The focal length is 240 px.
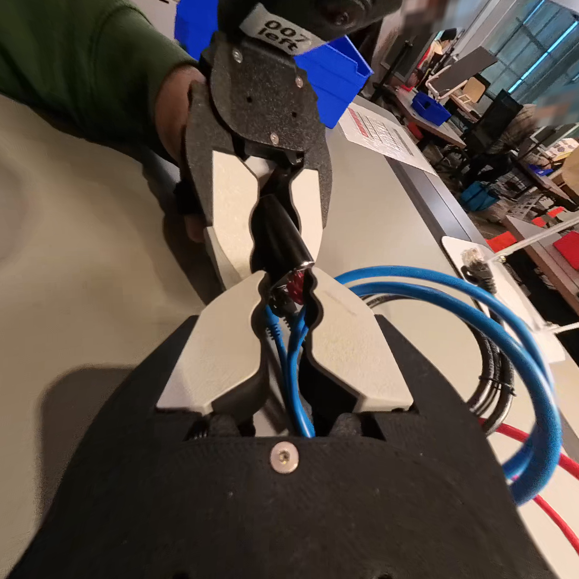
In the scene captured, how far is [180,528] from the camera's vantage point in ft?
0.134

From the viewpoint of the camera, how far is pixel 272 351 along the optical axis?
0.187 metres

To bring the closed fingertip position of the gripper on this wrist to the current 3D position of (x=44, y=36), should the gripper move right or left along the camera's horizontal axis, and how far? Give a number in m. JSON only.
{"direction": "left", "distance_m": 0.173}

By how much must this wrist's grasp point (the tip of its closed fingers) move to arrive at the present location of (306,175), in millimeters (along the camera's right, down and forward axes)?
(13, -69, 20)

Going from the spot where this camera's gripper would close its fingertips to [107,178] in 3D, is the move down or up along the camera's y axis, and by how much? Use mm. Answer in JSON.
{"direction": "up", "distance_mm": 86}

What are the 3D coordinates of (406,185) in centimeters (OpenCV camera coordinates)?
(23.2, -20.8, 48.4)

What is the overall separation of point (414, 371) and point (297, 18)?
0.156m

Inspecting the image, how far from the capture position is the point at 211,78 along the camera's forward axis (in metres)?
0.124

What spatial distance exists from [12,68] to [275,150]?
22.4cm

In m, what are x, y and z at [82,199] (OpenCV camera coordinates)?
(-0.159, -0.070, 0.187)

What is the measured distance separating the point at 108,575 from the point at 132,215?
0.216 m

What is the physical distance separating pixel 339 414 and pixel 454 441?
27 millimetres

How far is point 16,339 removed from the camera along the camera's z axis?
0.427ft

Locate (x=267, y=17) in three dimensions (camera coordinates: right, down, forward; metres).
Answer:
(-0.010, -0.127, 0.113)

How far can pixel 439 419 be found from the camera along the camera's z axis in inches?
2.38

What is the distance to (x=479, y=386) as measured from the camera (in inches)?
5.13

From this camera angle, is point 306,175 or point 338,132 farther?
point 338,132

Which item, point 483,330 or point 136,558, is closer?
point 136,558

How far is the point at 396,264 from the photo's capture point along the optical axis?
0.324m

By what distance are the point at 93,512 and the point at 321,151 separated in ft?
0.640

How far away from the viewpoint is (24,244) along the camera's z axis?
155 millimetres

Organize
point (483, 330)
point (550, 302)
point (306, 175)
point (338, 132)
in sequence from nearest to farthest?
point (483, 330) < point (306, 175) < point (338, 132) < point (550, 302)

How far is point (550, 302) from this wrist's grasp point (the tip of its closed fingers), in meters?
1.746

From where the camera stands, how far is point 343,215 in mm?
332

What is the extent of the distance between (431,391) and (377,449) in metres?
0.027

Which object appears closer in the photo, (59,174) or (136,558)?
(136,558)

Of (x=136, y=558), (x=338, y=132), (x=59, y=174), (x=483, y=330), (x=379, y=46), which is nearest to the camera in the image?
(x=136, y=558)
